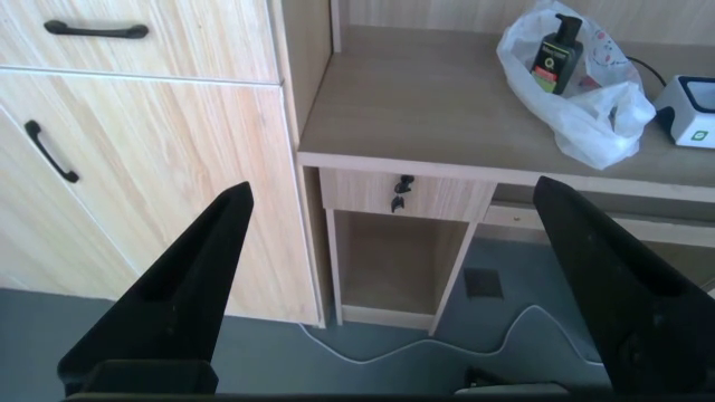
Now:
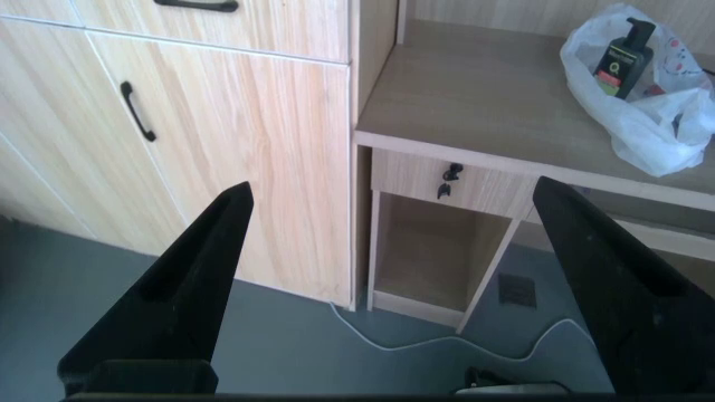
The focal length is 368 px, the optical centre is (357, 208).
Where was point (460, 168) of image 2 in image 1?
[411, 179]
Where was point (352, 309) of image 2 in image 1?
[322, 327]
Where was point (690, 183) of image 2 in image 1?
[630, 172]
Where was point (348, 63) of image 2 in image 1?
[279, 83]
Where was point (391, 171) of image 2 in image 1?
[341, 189]
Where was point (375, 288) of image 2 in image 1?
[343, 303]
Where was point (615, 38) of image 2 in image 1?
[546, 34]
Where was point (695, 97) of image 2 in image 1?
[626, 90]
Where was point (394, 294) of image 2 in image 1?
[363, 306]
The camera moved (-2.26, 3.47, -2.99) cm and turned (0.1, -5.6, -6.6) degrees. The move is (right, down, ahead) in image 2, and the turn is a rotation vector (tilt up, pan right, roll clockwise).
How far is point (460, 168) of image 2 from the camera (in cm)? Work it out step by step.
Same point in image 1: (411, 179)
Lens distortion: small
Corrected for the turn = (411, 179) rotated by (-0.1, 5.6, 6.6) degrees = (451, 188)
Parallax in y = 188 − 168 = 20 px
Pixels from centre = 188 − 208 = -20 px
Depth = (focal length × move down − pixels from centre × move ahead) ÷ parallax = (368 × 3.47 − (-20) × (-2.99)) ÷ 20 = (1276.96 − 59.8) ÷ 20 = 1217.16 ÷ 20 = 60.9 cm
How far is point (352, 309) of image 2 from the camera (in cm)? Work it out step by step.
Same point in image 1: (322, 327)
Lens distortion: small
Corrected for the turn = (322, 327) rotated by (-0.1, 5.6, 6.6) degrees = (345, 324)
Parallax in y = 324 − 309 = 15 px
Pixels from centre = 324 − 208 = 116 px
Depth = (focal length × move down − pixels from centre × move ahead) ÷ parallax = (368 × 3.47 − 116 × (-2.99)) ÷ 15 = (1276.96 − (-346.84)) ÷ 15 = 1623.8 ÷ 15 = 108.3 cm
